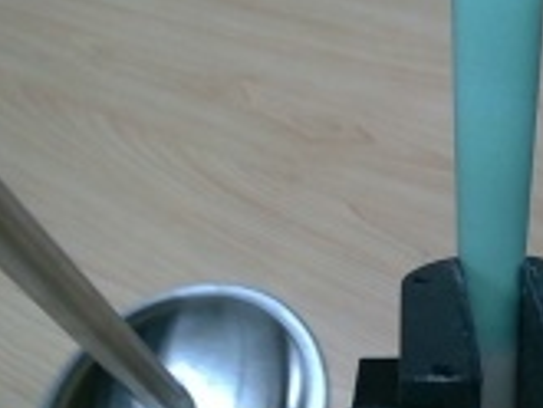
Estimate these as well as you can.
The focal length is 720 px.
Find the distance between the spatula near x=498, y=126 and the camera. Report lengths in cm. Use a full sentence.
The camera's distance to the spatula near x=498, y=126 comes out to 8.2 centimeters.

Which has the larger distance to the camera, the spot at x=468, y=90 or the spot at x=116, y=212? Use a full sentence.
Between the spot at x=468, y=90 and the spot at x=116, y=212, the object deeper in the scene is the spot at x=116, y=212.

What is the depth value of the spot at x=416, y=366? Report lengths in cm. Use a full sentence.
From the look of it, the spot at x=416, y=366 is 7.5 centimeters from the camera.

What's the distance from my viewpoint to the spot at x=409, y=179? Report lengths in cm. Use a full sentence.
The depth of the spot at x=409, y=179 is 41.4 centimeters.

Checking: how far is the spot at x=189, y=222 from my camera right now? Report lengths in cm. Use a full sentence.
Measured from the camera, the spot at x=189, y=222 is 44.4 centimeters away.

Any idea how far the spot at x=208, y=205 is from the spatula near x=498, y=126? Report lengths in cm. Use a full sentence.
distance from the spot at x=208, y=205 to the spatula near x=498, y=126 is roughly 37.0 centimeters

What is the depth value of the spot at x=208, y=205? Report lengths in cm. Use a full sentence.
Along the camera's viewing axis, the spot at x=208, y=205 is 44.7 centimeters out.

